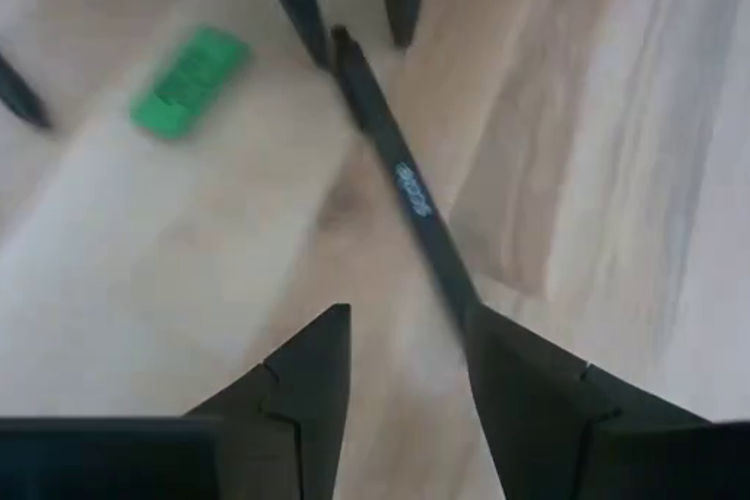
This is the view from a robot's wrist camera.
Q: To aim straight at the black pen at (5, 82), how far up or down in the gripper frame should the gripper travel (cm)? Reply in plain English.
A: 5.0 cm up in the tool frame.
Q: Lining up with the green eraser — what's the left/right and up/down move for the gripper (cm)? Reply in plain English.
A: 6.8 cm left and 5.9 cm up in the end effector's frame.
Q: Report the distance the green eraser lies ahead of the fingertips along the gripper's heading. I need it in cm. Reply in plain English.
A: 9.5 cm or so.
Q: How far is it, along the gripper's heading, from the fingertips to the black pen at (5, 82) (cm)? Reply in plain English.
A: 7.8 cm from the fingertips.
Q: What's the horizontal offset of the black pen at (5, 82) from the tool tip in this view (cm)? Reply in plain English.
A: My estimate is 13.7 cm left.
